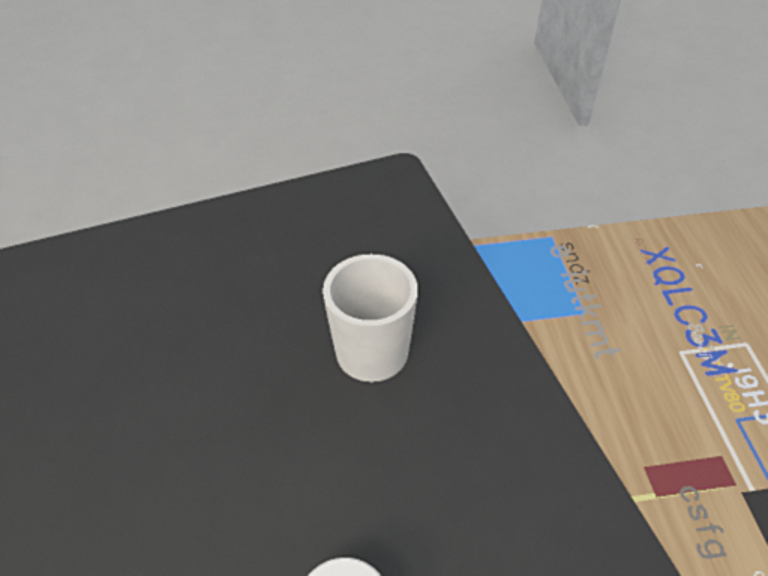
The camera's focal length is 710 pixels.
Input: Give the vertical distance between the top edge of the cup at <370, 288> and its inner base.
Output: 0.061 metres.
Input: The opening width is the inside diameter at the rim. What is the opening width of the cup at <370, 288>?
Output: 0.049 metres.
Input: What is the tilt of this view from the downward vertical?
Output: 41°.
